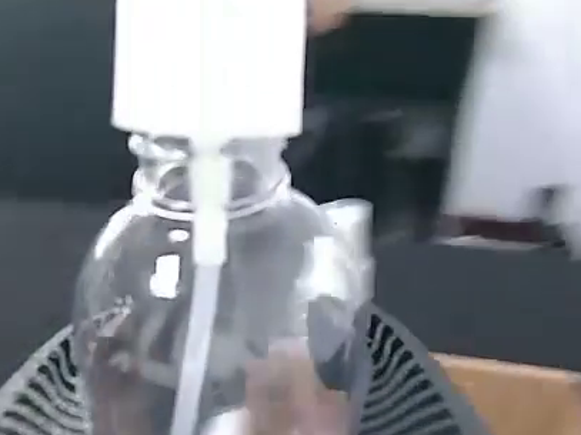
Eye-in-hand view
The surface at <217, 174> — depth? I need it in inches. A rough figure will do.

Around 3 in.

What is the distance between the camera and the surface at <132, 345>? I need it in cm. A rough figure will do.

It's roughly 9 cm from the lens.

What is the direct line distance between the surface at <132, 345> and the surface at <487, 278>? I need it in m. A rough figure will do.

Estimated: 0.40 m.

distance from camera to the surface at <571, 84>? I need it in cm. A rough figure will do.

Depth: 152 cm.

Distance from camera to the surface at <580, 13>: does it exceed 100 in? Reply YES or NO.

NO.

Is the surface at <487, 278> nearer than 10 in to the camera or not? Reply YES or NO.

NO.

